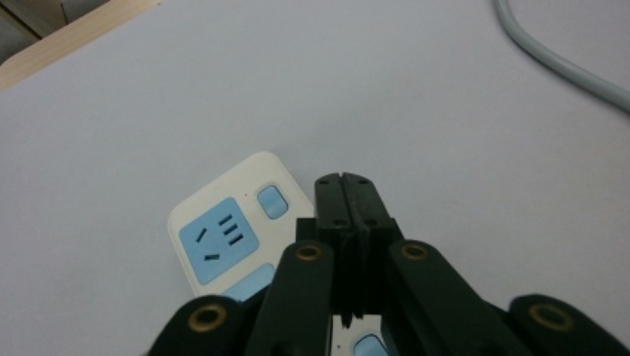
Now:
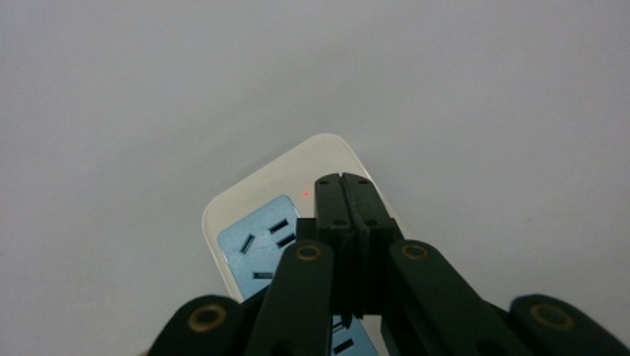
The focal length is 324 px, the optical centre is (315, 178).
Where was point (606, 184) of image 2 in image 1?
[476, 180]
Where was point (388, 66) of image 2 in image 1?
[318, 108]
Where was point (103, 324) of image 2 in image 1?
[80, 326]
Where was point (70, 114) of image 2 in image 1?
[69, 158]
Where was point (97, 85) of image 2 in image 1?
[93, 134]
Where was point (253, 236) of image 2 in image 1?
[206, 229]
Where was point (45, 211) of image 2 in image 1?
[38, 236]
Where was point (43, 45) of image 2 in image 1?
[53, 107]
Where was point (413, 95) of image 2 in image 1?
[336, 127]
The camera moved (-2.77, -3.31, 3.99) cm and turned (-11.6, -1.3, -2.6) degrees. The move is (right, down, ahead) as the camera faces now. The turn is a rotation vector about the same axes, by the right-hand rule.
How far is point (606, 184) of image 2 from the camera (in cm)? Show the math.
In image 1: (476, 180)
Lens distortion: small
Without the rotation = (476, 180) rotated by (11.6, 1.3, 2.6) degrees = (489, 121)
Parallax in x = 489 - 606 = -117 px
Pixels from centre = 489 - 315 = 174 px
Depth = (focal length * move right - pixels from centre * move ahead) / parallax = (324 * (-2.77) - 174 * 3.99) / (-117) = (-897.48 - 694.26) / (-117) = -1591.74 / (-117) = 13.6 cm
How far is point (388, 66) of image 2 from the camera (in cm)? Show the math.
In image 1: (318, 108)
Lens distortion: small
Without the rotation = (318, 108) rotated by (11.6, 1.3, 2.6) degrees = (331, 36)
Parallax in x = 331 - 388 = -57 px
Pixels from centre = 331 - 315 = 16 px
Depth = (focal length * move right - pixels from centre * move ahead) / parallax = (324 * (-2.77) - 16 * 3.99) / (-57) = (-897.48 - 63.84) / (-57) = -961.32 / (-57) = 16.9 cm
